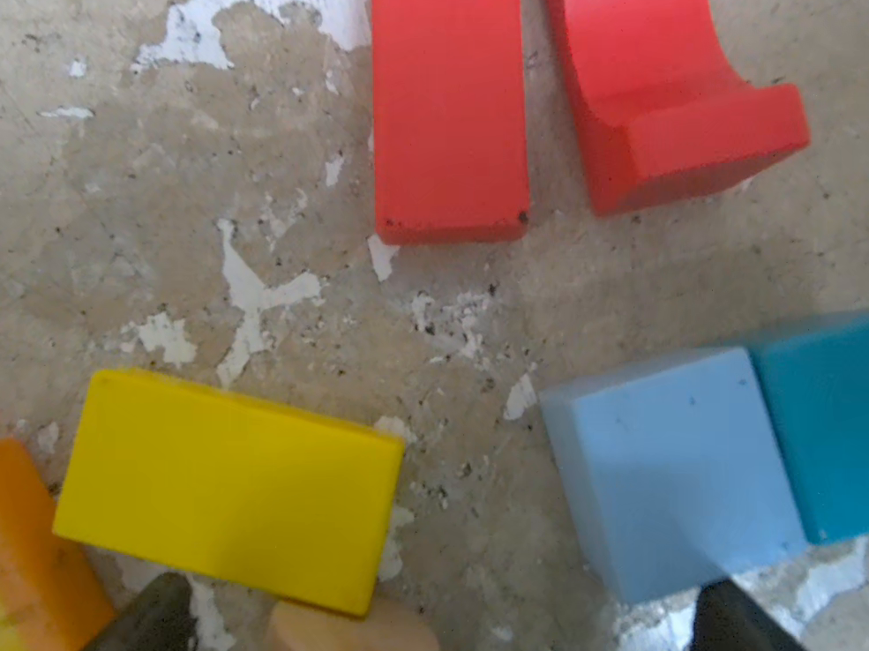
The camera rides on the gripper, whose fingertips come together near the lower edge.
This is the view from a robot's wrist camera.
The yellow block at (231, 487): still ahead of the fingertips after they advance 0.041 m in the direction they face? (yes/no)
No.
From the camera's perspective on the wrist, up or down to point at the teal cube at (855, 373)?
up
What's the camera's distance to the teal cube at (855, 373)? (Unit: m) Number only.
0.093
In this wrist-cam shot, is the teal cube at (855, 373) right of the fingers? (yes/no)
Yes.
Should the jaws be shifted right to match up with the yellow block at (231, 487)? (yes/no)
No.
